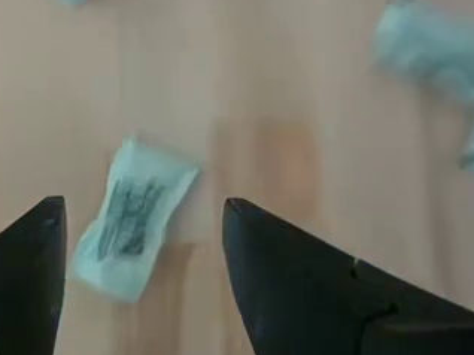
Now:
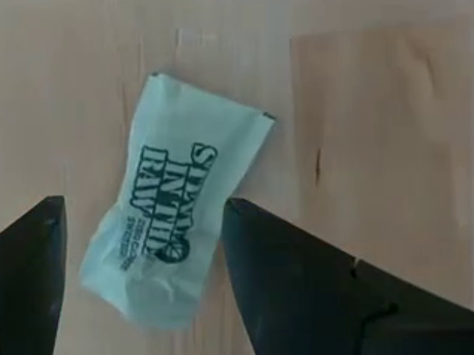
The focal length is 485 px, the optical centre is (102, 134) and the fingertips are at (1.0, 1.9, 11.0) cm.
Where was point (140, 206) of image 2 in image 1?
[113, 218]
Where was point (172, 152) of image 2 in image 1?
[135, 185]
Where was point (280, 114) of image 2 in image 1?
[203, 166]
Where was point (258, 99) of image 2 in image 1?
[190, 156]
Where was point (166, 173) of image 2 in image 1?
[131, 198]
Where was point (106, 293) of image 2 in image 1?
[87, 278]
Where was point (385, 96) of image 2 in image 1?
[268, 161]
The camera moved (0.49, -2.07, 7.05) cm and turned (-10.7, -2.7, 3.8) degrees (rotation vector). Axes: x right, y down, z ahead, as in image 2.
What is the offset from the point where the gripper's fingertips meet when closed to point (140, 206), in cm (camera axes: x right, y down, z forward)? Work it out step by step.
In image 1: (113, 218)
Lens distortion: small
With the camera's turn undone = (113, 218) rotated by (10.7, 2.7, -3.8) degrees = (138, 125)
Disparity in y = 125 - 206 = -81 px
Pixels from centre = 125 - 134 = -9 px
Depth = (focal length * move down - pixels from centre * move ahead) / disparity = (485 * (-2.07) - (-9) * 7.05) / (-81) = (-1003.95 - (-63.45)) / (-81) = -940.5 / (-81) = 11.6 cm
Right of the camera = (x - centre x) * depth / focal length = (140 - 102) * 11.6 / 485 = 0.9 cm
Down from the camera = (y - centre y) * depth / focal length = (206 - 134) * 11.6 / 485 = 1.7 cm
Offset = (right, down, depth) - fingertips = (0.9, 1.7, 11.6) - (1.0, 1.9, 11.0) = (-0.1, -0.2, 0.6) cm
Between the fingers? maybe
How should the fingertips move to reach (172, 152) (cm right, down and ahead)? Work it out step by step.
In image 1: (135, 185)
Lens distortion: small
With the camera's turn undone = (135, 185) rotated by (10.7, 2.7, -3.8) degrees = (158, 91)
Disparity in y = 91 - 152 = -61 px
Pixels from centre = 91 - 134 = -43 px
Depth = (focal length * move down - pixels from centre * move ahead) / disparity = (485 * (-2.07) - (-43) * 7.05) / (-61) = (-1003.95 - (-303.15)) / (-61) = -700.8 / (-61) = 11.5 cm
Right of the camera = (x - centre x) * depth / focal length = (172 - 102) * 11.5 / 485 = 1.7 cm
Down from the camera = (y - centre y) * depth / focal length = (152 - 134) * 11.5 / 485 = 0.4 cm
Offset = (right, down, depth) - fingertips = (1.7, 0.4, 11.5) - (1.0, 1.9, 11.0) = (0.7, -1.5, 0.5) cm
Between the fingers? maybe
